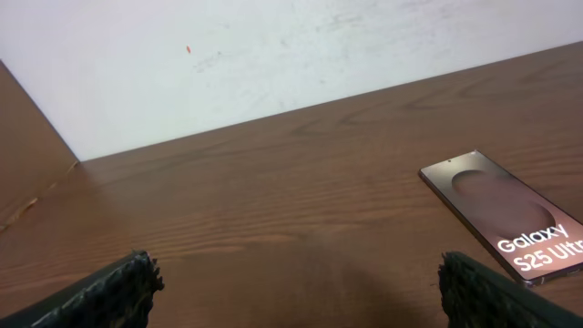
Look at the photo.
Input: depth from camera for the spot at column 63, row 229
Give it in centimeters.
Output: The spot at column 63, row 229 sits 46.0 centimeters from the camera.
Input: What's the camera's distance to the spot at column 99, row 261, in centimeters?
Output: The camera sees the spot at column 99, row 261 at a depth of 37.3 centimeters.
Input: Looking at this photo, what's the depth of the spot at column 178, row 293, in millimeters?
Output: Relative to the camera, the spot at column 178, row 293 sits at a depth of 302 millimeters.
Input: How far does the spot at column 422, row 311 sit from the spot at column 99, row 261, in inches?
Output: Straight-line distance, the spot at column 99, row 261 to the spot at column 422, row 311: 14.8 inches.
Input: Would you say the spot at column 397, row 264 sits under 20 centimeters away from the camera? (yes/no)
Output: No.
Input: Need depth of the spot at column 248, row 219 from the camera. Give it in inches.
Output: The estimated depth of the spot at column 248, row 219 from the camera is 14.6 inches.
